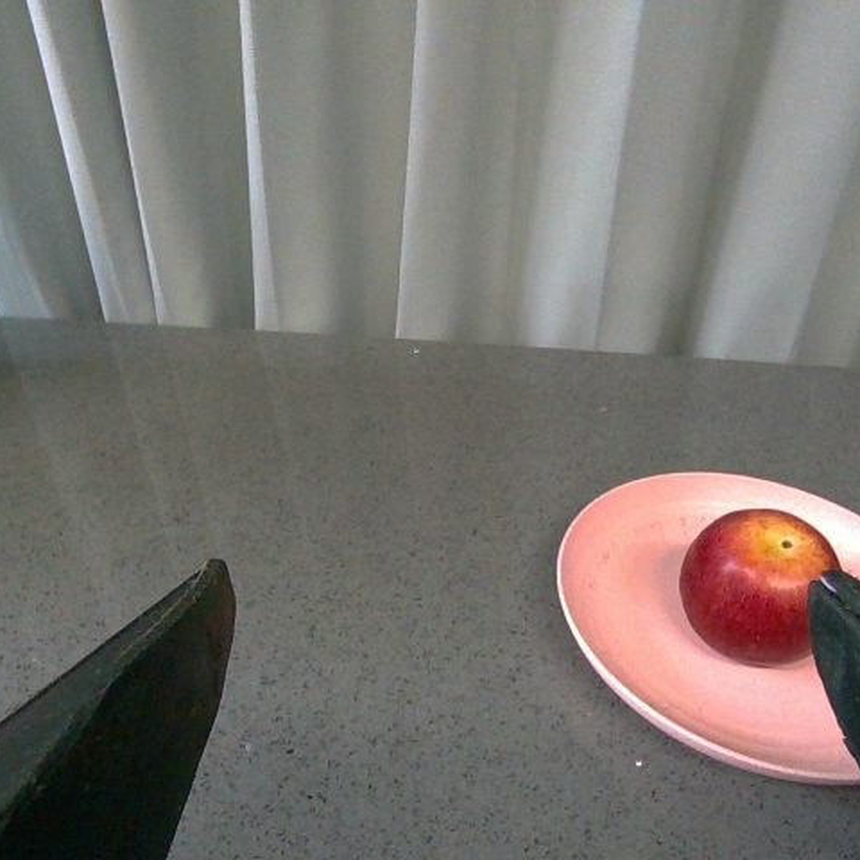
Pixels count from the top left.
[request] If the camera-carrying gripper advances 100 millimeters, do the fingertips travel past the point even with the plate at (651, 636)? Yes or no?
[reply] No.
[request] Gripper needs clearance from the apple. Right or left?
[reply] Left.
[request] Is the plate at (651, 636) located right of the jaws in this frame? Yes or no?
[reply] Yes.
